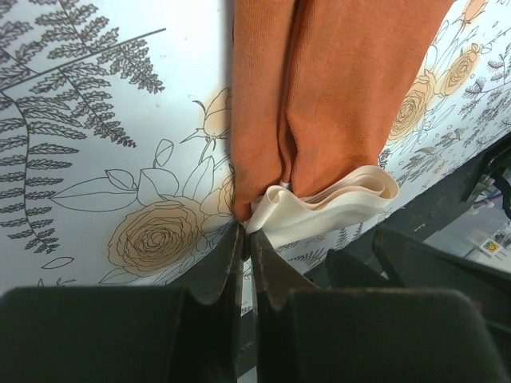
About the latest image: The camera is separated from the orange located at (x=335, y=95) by 11.8cm.
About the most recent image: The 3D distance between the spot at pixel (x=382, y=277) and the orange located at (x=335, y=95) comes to 10.9cm.
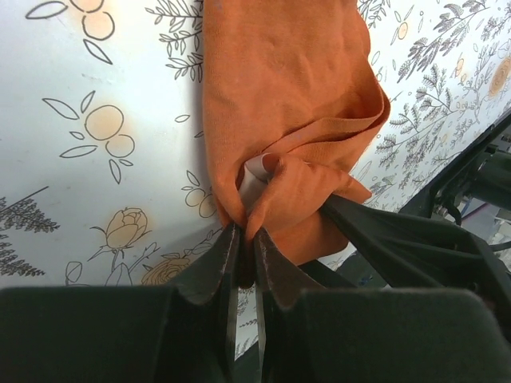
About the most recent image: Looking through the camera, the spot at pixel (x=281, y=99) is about 13.9cm away.
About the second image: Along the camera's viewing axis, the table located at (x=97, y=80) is 9.7cm out.
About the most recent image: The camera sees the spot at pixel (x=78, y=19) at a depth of 8.8cm.
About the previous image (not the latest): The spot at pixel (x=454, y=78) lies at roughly 18.0cm from the camera.
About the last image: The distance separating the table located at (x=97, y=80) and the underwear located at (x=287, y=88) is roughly 7.8cm.
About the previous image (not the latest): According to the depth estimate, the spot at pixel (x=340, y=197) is 14.5cm from the camera.
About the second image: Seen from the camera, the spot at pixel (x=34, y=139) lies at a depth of 9.4cm.
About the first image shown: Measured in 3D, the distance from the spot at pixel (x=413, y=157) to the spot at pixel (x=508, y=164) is 21.3cm.
